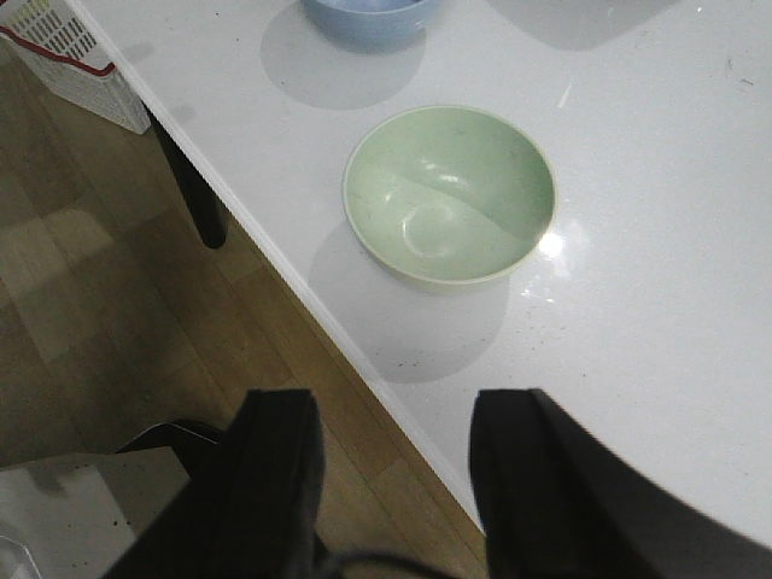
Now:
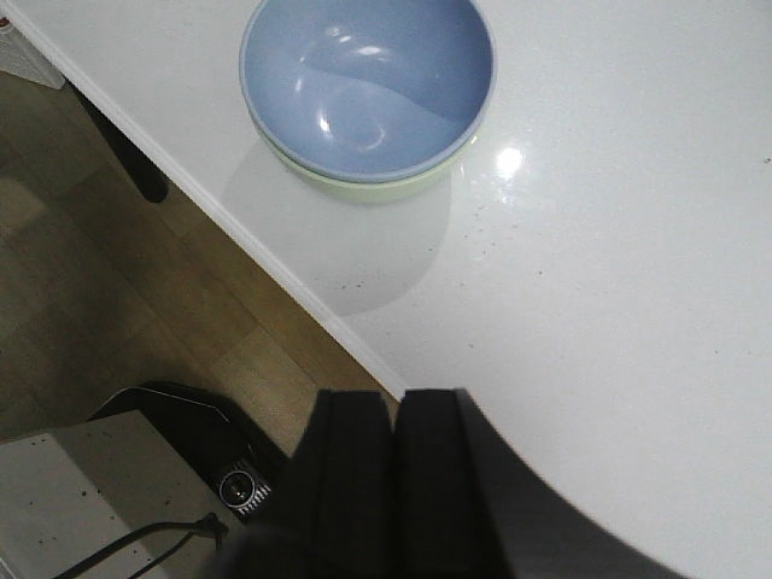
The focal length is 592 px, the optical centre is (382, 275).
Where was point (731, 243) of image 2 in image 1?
[766, 370]
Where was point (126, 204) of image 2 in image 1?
[185, 246]
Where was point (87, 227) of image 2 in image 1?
[146, 263]
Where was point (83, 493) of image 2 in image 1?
[115, 523]
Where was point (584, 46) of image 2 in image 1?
[641, 172]
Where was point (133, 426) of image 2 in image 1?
[163, 462]
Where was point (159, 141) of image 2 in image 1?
[254, 214]
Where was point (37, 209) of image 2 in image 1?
[104, 241]
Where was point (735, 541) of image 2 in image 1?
out of view
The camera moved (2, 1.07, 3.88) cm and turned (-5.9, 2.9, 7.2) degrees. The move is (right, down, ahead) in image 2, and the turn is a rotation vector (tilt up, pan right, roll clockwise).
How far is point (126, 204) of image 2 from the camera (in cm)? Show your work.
Same point in image 1: (185, 246)
Lens distortion: small
Without the rotation = (185, 246) rotated by (5.9, -2.9, -7.2) degrees = (143, 211)
Parallax in x = 143 - 126 = 17 px
Pixels from centre = 143 - 382 = -239 px
Depth = (focal length * move right - pixels from centre * move ahead) / parallax = (592 * 2 - (-239) * 3.88) / 17 = (1184 - (-927.32)) / 17 = 2111.32 / 17 = 124.2 cm
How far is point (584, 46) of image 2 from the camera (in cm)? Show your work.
Same point in image 1: (641, 172)
Lens distortion: small
Without the rotation = (641, 172) rotated by (5.9, -2.9, -7.2) degrees = (594, 80)
Parallax in y = 80 - 46 = 34 px
Pixels from centre = 80 - 275 = -195 px
Depth = (focal length * move down - pixels from centre * move ahead) / parallax = (592 * 1.07 - (-195) * 3.88) / 34 = (633.44 - (-756.6)) / 34 = 1390.04 / 34 = 40.9 cm
